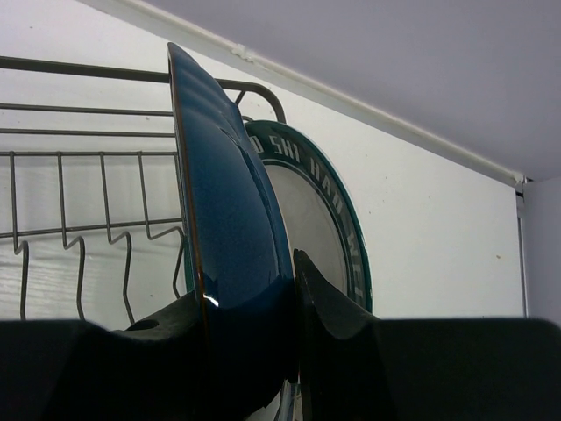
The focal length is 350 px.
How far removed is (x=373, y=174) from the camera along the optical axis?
441mm

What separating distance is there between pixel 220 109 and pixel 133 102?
231mm

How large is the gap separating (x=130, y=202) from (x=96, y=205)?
26mm

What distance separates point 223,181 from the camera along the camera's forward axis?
0.112 m

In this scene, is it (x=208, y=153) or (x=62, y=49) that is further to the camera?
(x=62, y=49)

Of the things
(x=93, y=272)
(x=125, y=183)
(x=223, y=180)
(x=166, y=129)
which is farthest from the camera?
(x=166, y=129)

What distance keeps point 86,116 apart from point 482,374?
347mm

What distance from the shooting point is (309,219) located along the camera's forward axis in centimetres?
19.9

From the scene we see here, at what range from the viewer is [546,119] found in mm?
453

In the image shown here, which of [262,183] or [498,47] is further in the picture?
[498,47]

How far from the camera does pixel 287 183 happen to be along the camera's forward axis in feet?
0.699

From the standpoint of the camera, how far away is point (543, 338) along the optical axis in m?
0.033

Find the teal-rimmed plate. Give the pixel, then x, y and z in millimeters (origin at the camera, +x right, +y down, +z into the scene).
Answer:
(327,219), at (25, 4, 189)

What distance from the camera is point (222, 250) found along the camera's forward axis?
0.329 feet

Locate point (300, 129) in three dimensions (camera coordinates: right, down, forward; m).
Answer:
(0.021, -0.097, 0.405)

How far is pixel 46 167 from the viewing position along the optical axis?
28.1 centimetres

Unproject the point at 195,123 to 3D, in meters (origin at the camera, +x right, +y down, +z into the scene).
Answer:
(-0.030, -0.031, 0.118)

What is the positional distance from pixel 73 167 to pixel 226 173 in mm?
237
